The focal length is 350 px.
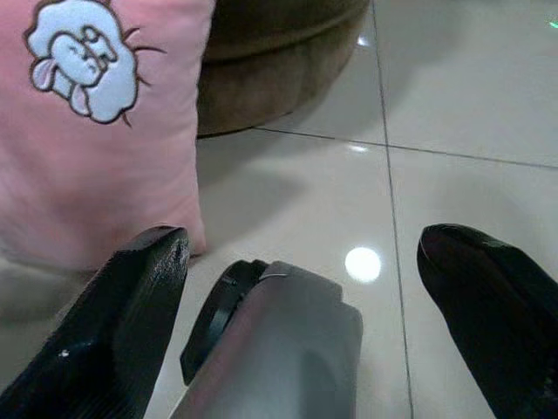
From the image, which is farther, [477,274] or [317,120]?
[317,120]

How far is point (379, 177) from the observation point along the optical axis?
0.61 metres

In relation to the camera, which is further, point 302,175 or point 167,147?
point 302,175

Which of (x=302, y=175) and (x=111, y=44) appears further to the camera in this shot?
(x=302, y=175)

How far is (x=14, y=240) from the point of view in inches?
15.00

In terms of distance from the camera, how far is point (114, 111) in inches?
10.82

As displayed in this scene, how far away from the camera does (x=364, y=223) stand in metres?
0.56

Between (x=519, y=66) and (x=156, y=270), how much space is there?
38.50 inches

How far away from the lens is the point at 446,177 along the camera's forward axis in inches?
24.45

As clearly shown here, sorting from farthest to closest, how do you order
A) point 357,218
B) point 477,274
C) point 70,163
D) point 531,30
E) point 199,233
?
1. point 531,30
2. point 357,218
3. point 199,233
4. point 70,163
5. point 477,274

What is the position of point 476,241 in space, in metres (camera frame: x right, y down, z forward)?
(0.046, 0.008, 0.080)

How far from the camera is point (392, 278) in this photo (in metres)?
0.52

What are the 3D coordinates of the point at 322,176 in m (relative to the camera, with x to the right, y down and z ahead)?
(0.075, -0.051, 0.596)

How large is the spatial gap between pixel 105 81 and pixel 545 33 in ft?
3.38

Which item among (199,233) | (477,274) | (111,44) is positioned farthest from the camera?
(199,233)

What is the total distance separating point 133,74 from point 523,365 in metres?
0.28

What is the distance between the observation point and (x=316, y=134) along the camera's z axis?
0.64m

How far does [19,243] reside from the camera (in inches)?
15.15

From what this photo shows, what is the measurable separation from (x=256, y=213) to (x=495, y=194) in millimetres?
420

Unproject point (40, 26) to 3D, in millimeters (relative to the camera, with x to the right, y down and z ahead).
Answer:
(-157, -119, 233)

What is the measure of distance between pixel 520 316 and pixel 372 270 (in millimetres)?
475

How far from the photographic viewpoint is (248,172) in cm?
58.4

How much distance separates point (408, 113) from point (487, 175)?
18.5 cm
